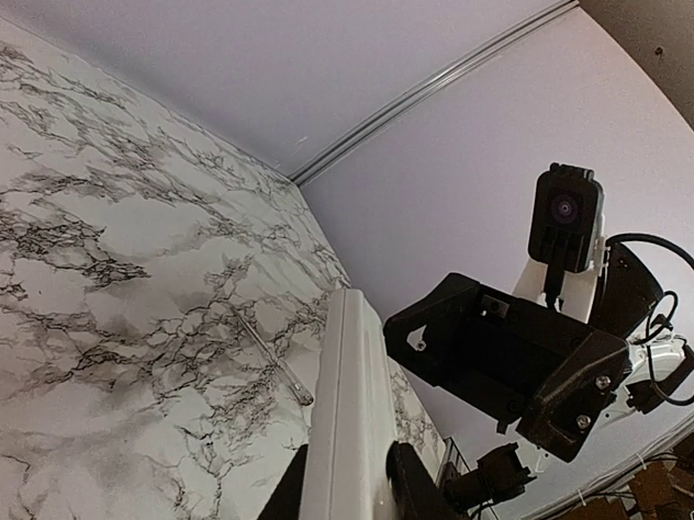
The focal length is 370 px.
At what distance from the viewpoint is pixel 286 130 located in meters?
0.760

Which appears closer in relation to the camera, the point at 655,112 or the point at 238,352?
the point at 238,352

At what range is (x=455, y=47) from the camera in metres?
0.772

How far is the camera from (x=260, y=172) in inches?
27.97

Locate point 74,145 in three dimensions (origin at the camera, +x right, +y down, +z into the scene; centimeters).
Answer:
(-25.9, -11.0, 27.6)

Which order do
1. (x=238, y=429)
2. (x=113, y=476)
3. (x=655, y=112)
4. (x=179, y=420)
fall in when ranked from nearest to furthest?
(x=113, y=476) < (x=179, y=420) < (x=238, y=429) < (x=655, y=112)

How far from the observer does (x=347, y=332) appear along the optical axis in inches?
4.65

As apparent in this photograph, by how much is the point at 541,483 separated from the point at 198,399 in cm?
77.6

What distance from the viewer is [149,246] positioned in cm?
31.1

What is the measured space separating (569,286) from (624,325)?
0.258 ft

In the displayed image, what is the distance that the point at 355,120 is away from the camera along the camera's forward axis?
0.857m

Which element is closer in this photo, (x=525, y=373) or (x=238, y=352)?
(x=525, y=373)

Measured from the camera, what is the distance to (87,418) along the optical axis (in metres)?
0.167

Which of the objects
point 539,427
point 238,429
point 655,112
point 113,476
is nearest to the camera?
point 539,427

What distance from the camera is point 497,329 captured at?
0.195 metres

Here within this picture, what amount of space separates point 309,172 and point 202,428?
2.501ft

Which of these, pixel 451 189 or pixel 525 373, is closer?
pixel 525 373

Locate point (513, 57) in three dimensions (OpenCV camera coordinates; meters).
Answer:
(0.428, -0.527, 0.798)

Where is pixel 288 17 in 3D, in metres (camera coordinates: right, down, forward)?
(-0.096, -0.393, 0.508)

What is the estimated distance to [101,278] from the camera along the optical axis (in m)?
0.238

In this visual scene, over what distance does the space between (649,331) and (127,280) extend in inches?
22.59

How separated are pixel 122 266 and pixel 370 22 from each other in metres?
0.604

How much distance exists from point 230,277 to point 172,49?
0.357 metres
